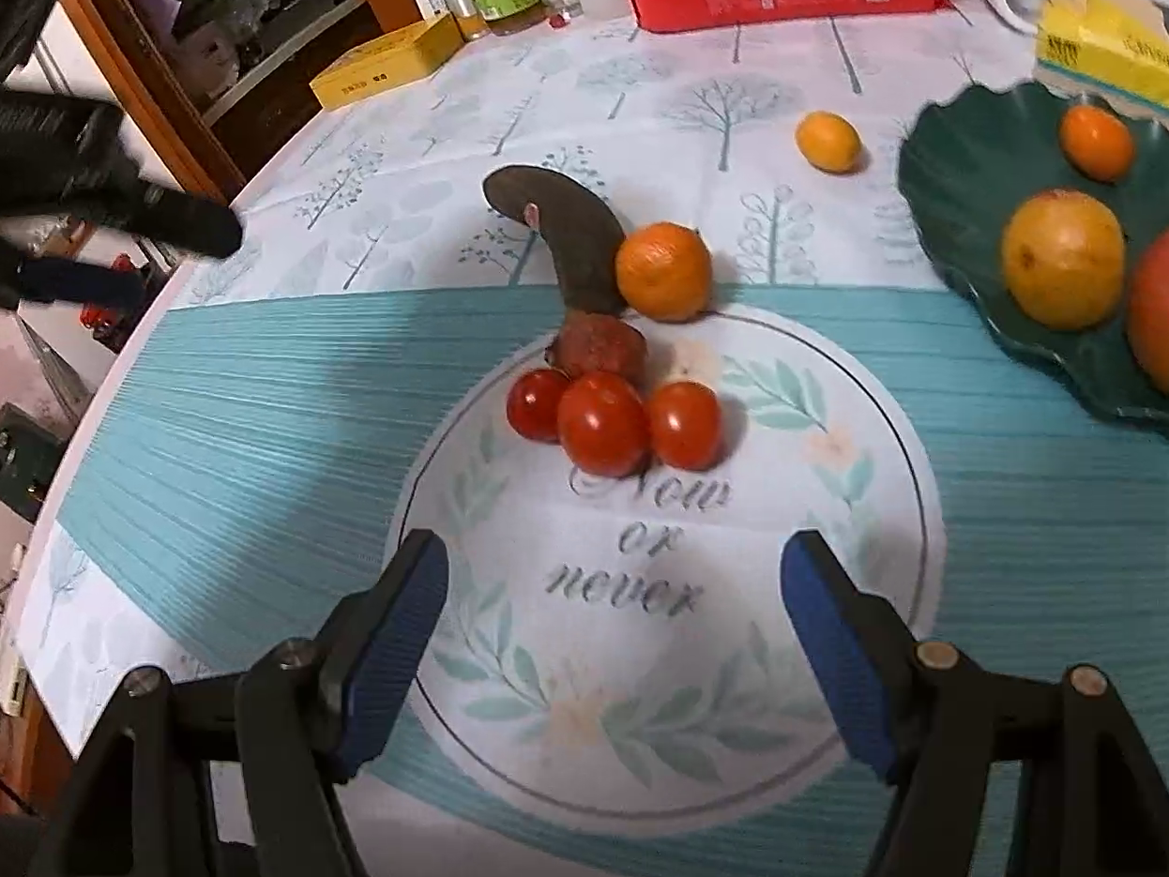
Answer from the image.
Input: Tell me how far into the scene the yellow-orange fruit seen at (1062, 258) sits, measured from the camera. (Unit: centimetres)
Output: Approx. 15.2 centimetres.
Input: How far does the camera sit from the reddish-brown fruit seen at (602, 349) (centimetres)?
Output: Approx. 20.5 centimetres.
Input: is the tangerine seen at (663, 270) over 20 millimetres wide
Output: Yes.
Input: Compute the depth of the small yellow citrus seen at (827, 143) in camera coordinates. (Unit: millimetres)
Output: Approx. 258 millimetres.
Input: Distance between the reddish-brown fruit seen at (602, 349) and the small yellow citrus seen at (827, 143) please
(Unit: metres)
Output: Approx. 0.166 metres.
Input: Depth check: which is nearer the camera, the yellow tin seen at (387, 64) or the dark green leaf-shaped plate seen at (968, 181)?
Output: The dark green leaf-shaped plate.
